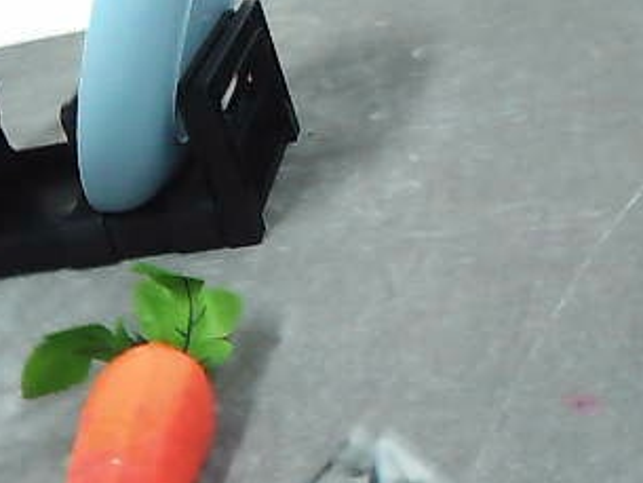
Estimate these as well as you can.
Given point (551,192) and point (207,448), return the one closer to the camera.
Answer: point (207,448)
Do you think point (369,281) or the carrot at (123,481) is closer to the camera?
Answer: the carrot at (123,481)
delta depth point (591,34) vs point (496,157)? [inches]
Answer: 3.5 inches
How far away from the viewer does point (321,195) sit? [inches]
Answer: 18.3 inches
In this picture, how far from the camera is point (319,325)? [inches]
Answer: 14.7 inches
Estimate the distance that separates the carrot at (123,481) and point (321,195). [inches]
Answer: 8.5 inches
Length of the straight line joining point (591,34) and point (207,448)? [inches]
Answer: 13.7 inches
